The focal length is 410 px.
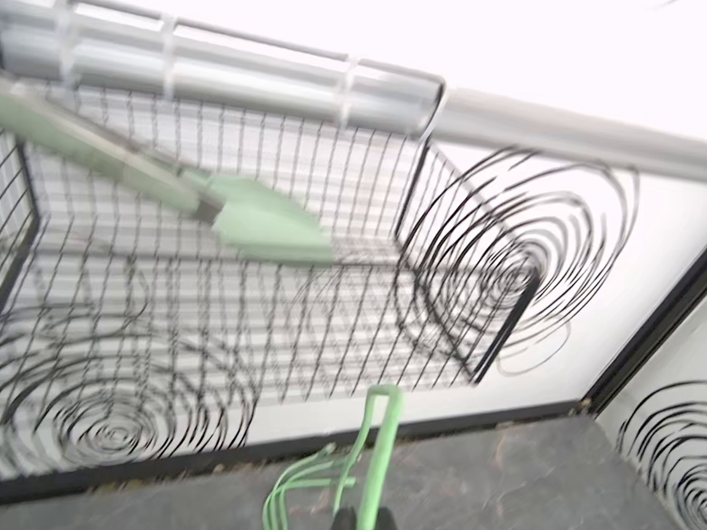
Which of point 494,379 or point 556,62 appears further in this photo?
point 494,379

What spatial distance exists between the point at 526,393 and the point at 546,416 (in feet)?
0.193

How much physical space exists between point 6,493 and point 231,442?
228mm

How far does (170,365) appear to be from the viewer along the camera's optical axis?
17.35 inches

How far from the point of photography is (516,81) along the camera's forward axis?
0.350m

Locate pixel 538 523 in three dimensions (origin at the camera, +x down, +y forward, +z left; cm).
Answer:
(31.6, 51.2, -24.2)

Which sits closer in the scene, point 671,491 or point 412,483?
point 412,483

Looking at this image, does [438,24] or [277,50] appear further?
[438,24]

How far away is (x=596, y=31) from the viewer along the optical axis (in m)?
0.349

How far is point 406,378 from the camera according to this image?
1.833ft

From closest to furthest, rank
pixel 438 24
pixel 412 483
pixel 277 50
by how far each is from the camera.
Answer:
pixel 277 50 < pixel 438 24 < pixel 412 483

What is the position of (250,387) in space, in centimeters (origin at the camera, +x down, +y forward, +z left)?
(13.9, 49.0, 12.3)

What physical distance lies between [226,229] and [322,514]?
36.6 cm

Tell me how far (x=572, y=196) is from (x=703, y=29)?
0.170 m

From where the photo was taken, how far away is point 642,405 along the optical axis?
674 millimetres

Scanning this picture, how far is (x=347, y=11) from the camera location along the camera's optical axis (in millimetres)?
291

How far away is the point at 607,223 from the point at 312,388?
16.31 inches

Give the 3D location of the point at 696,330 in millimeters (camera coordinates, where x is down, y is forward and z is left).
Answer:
(95, 606, -523)

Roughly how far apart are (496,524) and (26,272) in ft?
1.849

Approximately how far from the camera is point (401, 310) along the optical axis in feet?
1.606

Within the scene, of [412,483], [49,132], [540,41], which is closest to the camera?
[49,132]

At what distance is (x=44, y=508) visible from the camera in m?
0.412

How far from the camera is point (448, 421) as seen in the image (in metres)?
0.622
